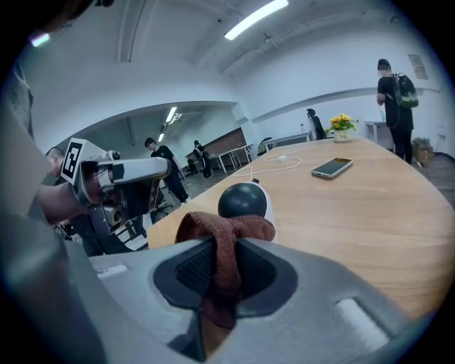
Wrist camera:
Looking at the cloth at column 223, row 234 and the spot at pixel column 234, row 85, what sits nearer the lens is the cloth at column 223, row 234.
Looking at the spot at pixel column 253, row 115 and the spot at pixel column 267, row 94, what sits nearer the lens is the spot at pixel column 267, row 94.
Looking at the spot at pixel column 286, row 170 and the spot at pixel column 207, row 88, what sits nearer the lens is the spot at pixel column 286, row 170.
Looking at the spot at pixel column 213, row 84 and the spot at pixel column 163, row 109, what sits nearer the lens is the spot at pixel column 163, row 109.
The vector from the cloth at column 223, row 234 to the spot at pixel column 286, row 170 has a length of 0.4m.
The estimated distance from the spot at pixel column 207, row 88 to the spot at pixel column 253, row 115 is 1.5m.
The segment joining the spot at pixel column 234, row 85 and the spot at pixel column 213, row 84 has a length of 0.9m.
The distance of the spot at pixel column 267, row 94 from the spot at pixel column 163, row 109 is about 2.6m.
